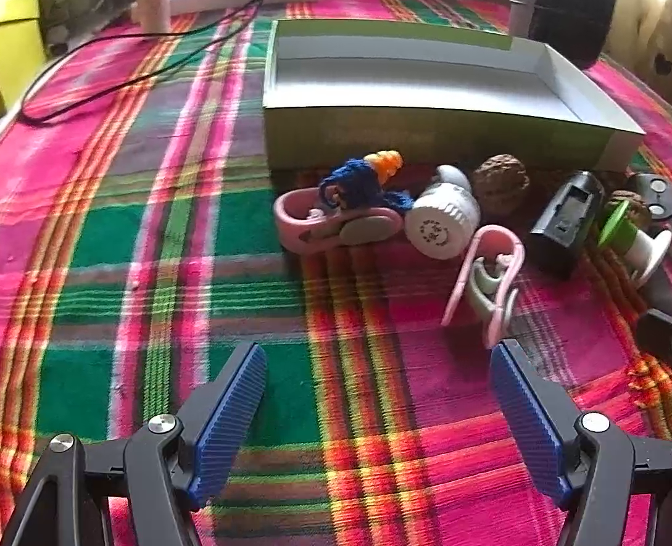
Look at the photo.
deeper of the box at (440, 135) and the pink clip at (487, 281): the box
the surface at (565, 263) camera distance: 14.3 cm
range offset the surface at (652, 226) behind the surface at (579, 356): 3.9 cm
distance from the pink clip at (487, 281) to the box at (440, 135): 8.2 cm
